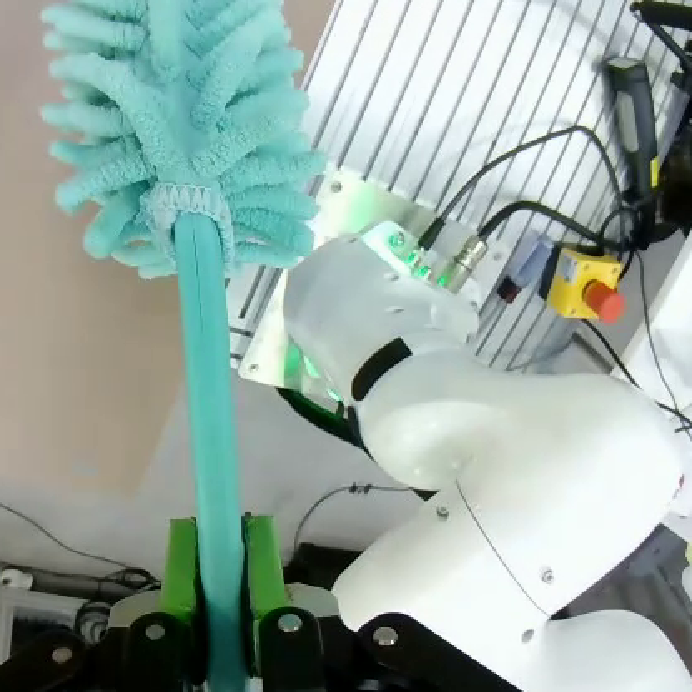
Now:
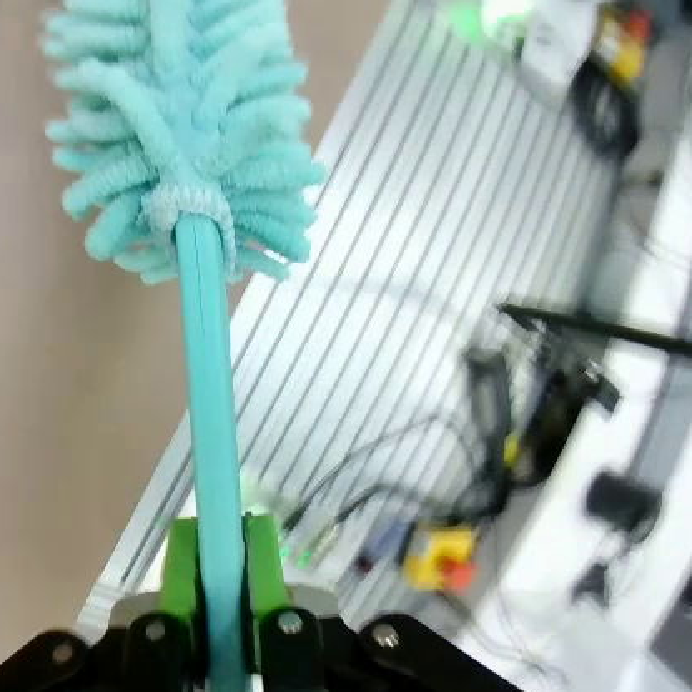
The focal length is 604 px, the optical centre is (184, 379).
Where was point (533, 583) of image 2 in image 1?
[681, 322]
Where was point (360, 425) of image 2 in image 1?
[496, 131]
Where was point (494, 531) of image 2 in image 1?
[641, 266]
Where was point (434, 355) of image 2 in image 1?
[571, 59]
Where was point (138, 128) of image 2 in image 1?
moved
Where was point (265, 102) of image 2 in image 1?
moved
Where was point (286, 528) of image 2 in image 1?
[425, 245]
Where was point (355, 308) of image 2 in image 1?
out of view
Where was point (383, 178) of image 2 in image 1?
out of view
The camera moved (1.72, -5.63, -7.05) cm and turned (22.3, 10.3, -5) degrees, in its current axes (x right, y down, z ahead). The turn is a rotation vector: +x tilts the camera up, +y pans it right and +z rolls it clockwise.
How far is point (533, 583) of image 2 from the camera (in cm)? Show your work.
Same point in image 1: (681, 322)
Lens distortion: too large to triangulate
Depth ≈ 69.4 cm
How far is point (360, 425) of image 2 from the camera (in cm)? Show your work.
Same point in image 1: (496, 131)
Lens distortion: too large to triangulate
Depth ≈ 69.4 cm
